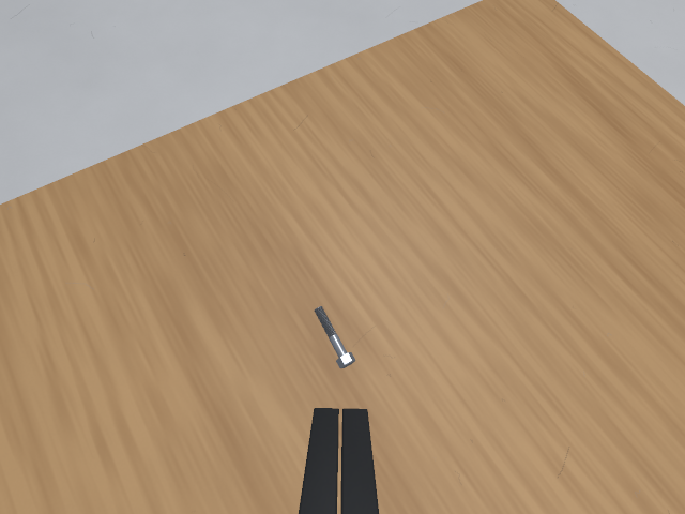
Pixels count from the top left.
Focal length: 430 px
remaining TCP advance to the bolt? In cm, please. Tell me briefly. 4.6 centimeters along the approach axis.
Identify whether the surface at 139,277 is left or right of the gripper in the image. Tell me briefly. From what I can see, left.
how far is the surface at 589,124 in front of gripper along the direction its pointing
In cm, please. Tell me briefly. 16.1 centimeters forward.
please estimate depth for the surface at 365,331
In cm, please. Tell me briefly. Maybe 17.9 centimeters.
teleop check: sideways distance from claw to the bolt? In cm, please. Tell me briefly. Roughly 0.3 centimeters left for the bolt.
